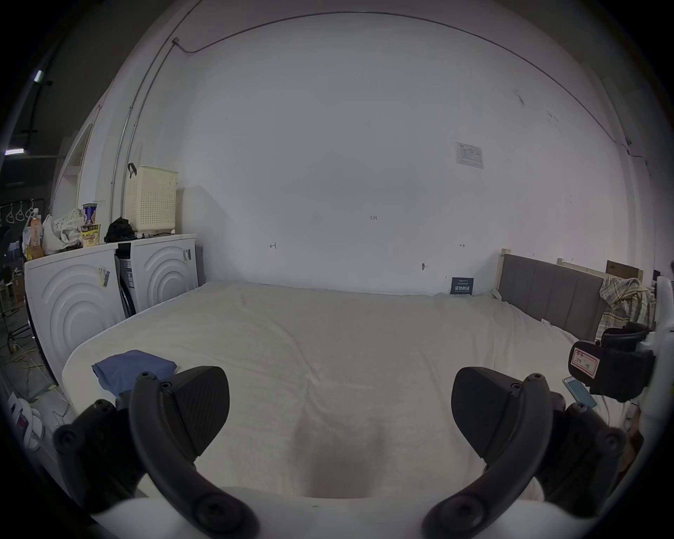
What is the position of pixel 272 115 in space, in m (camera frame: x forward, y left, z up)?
(1.110, 0.467, 1.107)

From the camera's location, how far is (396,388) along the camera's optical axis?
0.421m

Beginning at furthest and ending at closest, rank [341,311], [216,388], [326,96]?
[326,96] → [341,311] → [216,388]

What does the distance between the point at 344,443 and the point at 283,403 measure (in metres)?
0.159

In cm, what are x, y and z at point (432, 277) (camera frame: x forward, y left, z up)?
(121.3, -61.9, -5.0)

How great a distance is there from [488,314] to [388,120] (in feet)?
4.274

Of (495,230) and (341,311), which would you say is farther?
(495,230)

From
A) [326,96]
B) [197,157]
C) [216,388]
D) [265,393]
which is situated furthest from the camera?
[197,157]

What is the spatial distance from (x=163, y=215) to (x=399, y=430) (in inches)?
68.80

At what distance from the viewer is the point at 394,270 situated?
1.229 metres

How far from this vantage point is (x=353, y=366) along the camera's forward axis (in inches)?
20.05

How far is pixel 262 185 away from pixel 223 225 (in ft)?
1.362

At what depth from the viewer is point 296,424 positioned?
314mm

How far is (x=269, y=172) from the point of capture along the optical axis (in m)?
1.199

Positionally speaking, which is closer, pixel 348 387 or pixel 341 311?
pixel 348 387

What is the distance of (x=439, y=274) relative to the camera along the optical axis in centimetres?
120.4

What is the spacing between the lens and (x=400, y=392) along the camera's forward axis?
408mm

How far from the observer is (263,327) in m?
0.688

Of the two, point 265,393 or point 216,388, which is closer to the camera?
point 216,388

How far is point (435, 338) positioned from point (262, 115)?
172.0 cm

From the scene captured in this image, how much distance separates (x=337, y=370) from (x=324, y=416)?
0.157 meters

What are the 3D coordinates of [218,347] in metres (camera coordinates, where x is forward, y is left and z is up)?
(0.528, 0.374, -0.242)

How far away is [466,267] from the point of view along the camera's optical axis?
117.5 cm
